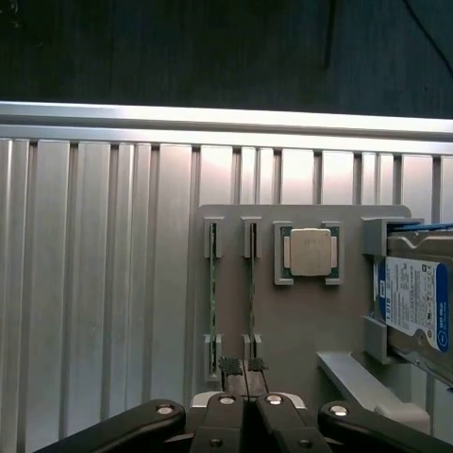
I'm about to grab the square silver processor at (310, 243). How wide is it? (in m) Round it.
0.04m
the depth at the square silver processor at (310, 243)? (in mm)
342mm
